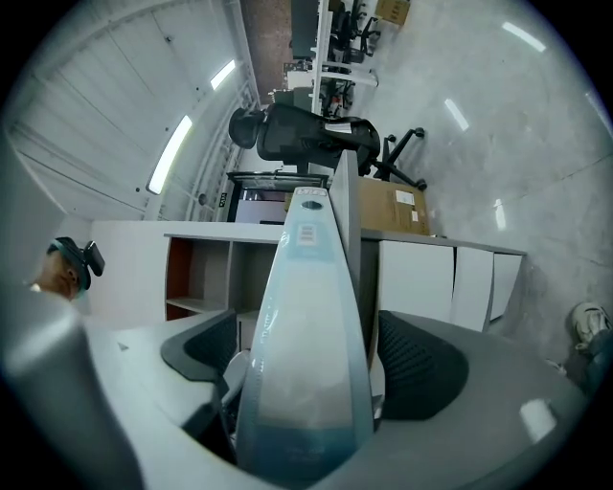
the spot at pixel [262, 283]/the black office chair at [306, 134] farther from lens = the black office chair at [306, 134]
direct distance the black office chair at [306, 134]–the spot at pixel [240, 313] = 0.986 m
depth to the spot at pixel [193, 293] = 0.524 m
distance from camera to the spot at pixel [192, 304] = 0.422 m
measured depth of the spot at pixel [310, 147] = 0.760 m
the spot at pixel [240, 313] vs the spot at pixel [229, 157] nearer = the spot at pixel [240, 313]
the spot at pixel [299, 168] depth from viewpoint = 2.876 m
